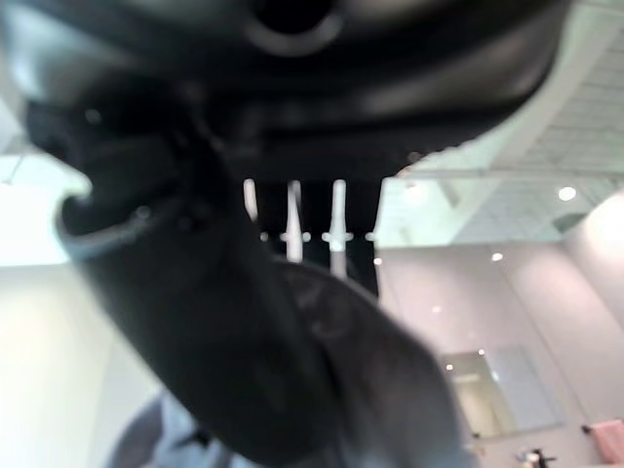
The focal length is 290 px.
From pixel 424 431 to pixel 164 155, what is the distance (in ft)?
0.320

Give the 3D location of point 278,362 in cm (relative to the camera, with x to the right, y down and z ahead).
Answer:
(-0.8, 2.8, 7.0)

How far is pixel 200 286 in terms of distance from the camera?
6.0 centimetres

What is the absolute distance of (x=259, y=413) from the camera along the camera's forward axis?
0.071m

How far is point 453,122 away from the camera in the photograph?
0.060m

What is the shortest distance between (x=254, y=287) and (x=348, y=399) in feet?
0.139

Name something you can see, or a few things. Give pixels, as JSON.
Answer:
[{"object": "grey-blue shirt", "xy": [391, 389]}]

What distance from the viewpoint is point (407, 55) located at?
0.153 feet

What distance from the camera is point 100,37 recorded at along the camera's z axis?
0.044 metres

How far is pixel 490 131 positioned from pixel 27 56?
87 mm

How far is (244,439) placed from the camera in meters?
0.073

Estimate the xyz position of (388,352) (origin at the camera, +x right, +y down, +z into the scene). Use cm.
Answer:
(2.3, 3.3, 8.9)

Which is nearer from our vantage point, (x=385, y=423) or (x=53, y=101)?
(x=53, y=101)

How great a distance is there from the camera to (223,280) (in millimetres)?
61

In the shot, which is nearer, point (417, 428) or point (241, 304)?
point (241, 304)

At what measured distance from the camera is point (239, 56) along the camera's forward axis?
0.153 feet
